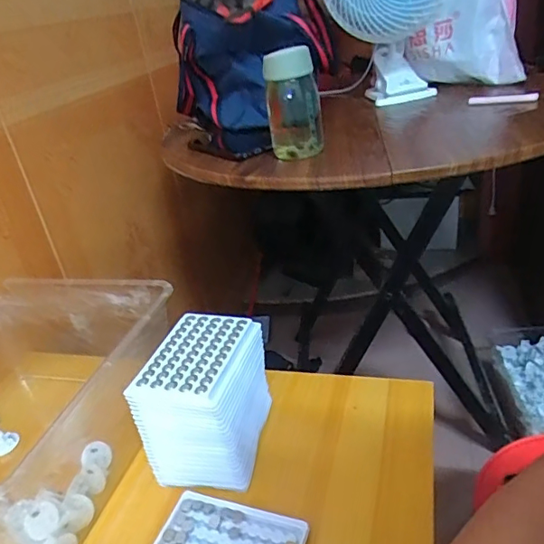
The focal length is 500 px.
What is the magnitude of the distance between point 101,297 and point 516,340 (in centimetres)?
102.3

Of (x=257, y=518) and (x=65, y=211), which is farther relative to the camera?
(x=65, y=211)

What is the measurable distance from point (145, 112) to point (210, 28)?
34.3 cm

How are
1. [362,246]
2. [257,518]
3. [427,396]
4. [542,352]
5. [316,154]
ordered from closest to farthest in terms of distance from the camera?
[257,518] < [427,396] < [316,154] < [542,352] < [362,246]

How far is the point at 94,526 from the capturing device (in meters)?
0.489

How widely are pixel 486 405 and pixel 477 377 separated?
80mm

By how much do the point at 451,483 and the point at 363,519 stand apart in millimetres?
704

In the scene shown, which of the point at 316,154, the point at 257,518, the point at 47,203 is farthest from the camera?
the point at 47,203

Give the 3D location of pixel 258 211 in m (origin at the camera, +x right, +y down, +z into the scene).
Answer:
(-0.039, -0.177, 1.474)

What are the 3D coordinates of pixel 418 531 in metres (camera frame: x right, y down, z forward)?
(0.126, 0.223, 0.430)

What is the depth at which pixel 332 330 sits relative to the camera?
1.540 m

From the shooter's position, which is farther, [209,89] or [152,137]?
[152,137]

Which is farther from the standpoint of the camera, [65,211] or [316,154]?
[65,211]

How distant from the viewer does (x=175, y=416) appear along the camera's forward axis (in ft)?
1.503

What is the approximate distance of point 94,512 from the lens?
490mm

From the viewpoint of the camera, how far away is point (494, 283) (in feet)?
5.437

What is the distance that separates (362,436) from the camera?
1.760 feet

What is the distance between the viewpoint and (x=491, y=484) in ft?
2.172

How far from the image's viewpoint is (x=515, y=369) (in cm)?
113.6

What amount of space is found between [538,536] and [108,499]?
15.39 inches

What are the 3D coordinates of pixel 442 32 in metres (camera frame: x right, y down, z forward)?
(0.286, -0.403, 0.842)

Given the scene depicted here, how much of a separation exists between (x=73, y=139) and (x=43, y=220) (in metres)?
0.154

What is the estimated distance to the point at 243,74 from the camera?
773 millimetres
